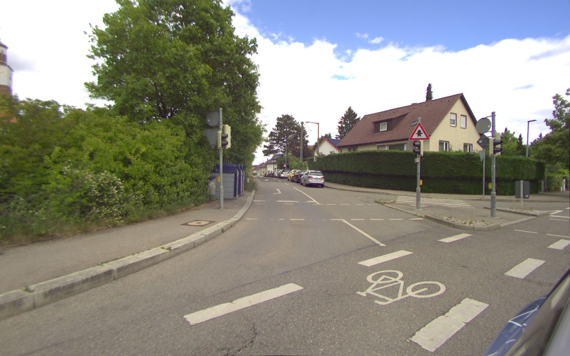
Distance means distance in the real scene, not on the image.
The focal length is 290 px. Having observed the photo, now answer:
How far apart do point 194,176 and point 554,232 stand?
1118cm

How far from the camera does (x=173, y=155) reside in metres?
10.1

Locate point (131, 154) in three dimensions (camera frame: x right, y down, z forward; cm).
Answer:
(-426, -55, 841)

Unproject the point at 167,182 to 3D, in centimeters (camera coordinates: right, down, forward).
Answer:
(-364, 24, 941)

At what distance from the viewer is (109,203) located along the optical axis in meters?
7.20

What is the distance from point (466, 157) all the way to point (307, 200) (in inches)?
535

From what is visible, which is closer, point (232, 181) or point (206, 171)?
point (206, 171)

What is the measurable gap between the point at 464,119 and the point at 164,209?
1274 inches

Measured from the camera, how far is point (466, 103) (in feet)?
102

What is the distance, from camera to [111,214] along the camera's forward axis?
23.7ft

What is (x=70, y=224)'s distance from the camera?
20.5 ft

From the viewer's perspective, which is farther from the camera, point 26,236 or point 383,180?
point 383,180

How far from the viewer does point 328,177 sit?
33.7 meters

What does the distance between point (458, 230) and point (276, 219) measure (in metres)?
5.08

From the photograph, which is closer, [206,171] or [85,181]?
[85,181]

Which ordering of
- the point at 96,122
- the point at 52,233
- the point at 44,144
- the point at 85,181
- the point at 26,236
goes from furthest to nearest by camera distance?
the point at 96,122 → the point at 44,144 → the point at 85,181 → the point at 52,233 → the point at 26,236

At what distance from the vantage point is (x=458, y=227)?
27.9 feet

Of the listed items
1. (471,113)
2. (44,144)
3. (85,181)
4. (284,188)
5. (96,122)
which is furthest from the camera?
(471,113)

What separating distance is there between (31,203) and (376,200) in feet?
45.2

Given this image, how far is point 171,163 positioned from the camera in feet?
31.2

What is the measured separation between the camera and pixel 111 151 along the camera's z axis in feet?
24.2

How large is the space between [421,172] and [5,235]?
22.6m

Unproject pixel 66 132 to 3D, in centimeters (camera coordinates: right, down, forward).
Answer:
(-629, -120, 864)
